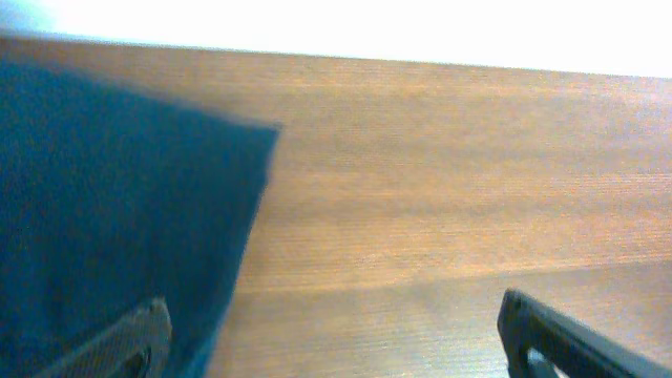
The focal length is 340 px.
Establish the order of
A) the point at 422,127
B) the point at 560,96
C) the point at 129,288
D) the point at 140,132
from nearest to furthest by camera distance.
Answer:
the point at 129,288
the point at 140,132
the point at 422,127
the point at 560,96

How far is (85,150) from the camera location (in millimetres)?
175

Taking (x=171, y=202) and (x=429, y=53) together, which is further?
(x=429, y=53)

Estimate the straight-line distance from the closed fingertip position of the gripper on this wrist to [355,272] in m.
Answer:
0.09

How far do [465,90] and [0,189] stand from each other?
27.0cm

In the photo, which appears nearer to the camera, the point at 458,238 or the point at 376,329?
the point at 376,329

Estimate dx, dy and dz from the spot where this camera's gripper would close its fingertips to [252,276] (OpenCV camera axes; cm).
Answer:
(-4.2, 1.0, 7.7)

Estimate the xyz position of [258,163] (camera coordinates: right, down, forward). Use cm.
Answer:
(-4.4, -1.5, 19.2)

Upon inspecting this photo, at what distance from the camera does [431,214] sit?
202 mm

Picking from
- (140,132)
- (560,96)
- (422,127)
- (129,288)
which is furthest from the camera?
(560,96)

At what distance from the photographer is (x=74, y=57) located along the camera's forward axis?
0.19 meters

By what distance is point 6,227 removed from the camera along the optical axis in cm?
15.8

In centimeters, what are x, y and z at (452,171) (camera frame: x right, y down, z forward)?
(7.2, -1.1, 21.4)

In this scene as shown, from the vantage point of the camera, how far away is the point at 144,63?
0.20 metres

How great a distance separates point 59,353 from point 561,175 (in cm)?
26.5

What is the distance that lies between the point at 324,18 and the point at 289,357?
18.4 centimetres

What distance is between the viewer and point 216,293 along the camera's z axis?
0.17 meters

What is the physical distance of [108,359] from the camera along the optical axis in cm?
7.0

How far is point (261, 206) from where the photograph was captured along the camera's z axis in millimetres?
185

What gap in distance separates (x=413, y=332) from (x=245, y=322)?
87mm

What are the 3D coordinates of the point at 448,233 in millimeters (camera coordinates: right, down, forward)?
(65, 26, 200)

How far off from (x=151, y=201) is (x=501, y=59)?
24.7 cm

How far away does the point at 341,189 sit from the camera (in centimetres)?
19.6

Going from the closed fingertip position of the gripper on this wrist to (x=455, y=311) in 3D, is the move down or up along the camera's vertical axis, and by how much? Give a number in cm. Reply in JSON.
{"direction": "down", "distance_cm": 3.3}

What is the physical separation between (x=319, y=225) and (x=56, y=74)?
167 millimetres

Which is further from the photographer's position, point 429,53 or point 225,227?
point 429,53

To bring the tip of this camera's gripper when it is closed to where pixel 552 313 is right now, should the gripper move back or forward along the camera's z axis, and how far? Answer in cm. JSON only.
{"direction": "back", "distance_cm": 1.9}
